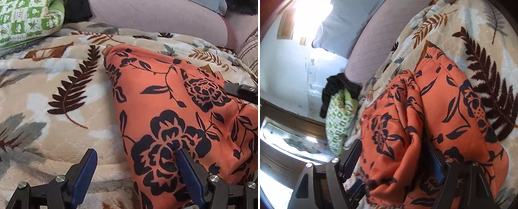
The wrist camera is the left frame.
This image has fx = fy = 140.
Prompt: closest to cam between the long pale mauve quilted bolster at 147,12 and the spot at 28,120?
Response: the spot at 28,120

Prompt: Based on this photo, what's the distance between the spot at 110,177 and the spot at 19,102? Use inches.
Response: about 7.7 in

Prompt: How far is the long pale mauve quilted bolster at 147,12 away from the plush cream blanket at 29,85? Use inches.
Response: about 17.2 in

